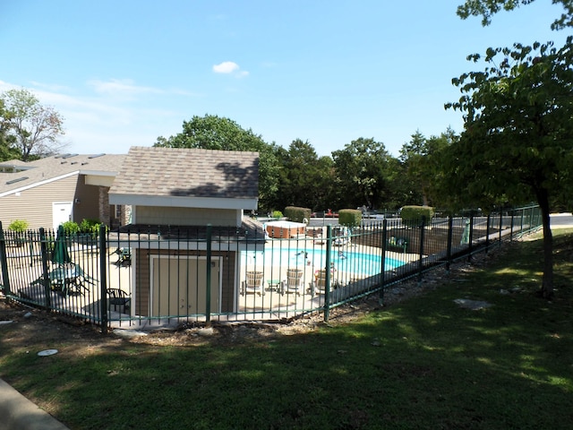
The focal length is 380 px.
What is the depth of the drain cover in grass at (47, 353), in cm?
538.7
